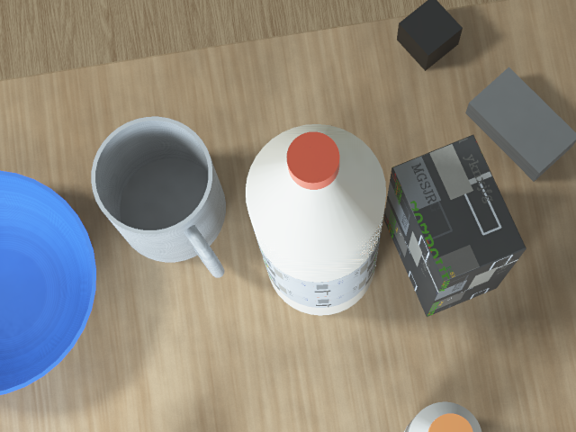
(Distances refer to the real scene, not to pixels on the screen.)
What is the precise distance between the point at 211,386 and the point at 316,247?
0.876ft

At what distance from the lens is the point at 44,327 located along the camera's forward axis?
0.976 m

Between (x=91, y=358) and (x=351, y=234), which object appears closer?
(x=351, y=234)

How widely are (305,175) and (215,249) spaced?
0.322m

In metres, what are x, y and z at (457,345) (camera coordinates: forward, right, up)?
(0.965, 0.135, -0.103)

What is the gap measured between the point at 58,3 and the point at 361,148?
4.010 feet

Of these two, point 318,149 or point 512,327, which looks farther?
point 512,327

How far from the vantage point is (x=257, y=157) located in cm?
76.1

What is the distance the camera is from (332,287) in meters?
0.852

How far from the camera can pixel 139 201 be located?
0.998m

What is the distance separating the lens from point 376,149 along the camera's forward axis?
1.004 metres

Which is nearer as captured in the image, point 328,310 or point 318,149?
point 318,149

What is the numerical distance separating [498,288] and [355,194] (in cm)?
29.0

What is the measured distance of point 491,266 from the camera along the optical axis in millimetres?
836

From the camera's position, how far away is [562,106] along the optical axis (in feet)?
3.300

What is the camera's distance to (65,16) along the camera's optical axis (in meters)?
1.864

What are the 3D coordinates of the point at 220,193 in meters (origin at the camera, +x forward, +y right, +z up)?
(0.957, -0.053, 0.018)
